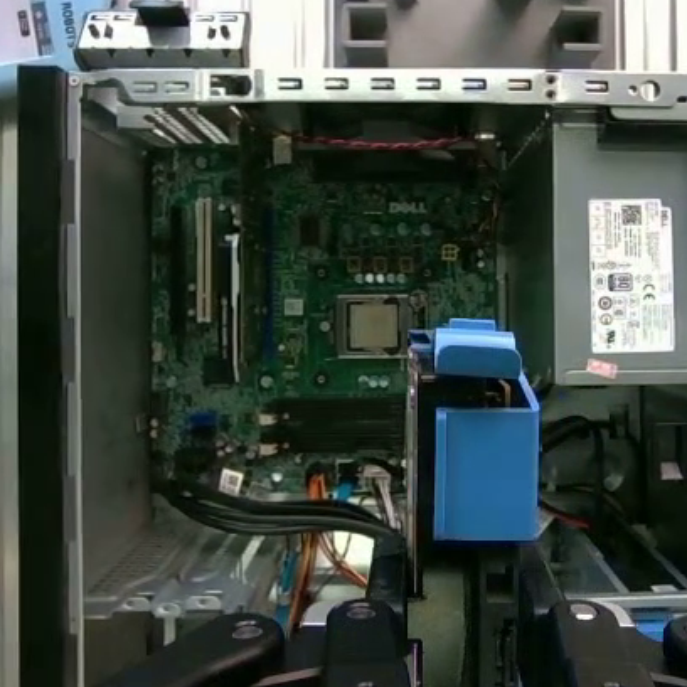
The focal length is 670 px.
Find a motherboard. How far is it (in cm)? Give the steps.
Position in the image: (298, 261)
Opposite edges: (152, 315), (494, 315)
Size in the image = 494 - 152 = 342 px
Actual size ≈ 24.0 cm
Distance from the camera = focal length · actual size / size in the image = 670 · 24.0 / 342 = 47.0 cm
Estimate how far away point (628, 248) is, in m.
0.34
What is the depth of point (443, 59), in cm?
48.5
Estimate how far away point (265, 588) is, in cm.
38.5
